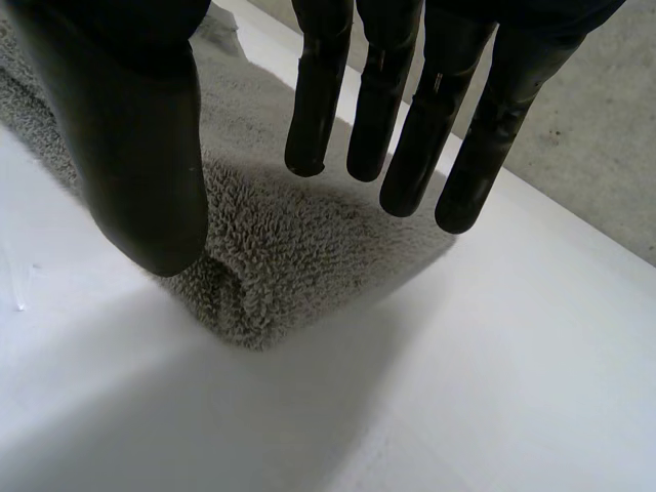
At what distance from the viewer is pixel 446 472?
7.28 inches

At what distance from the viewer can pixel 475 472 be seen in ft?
0.632
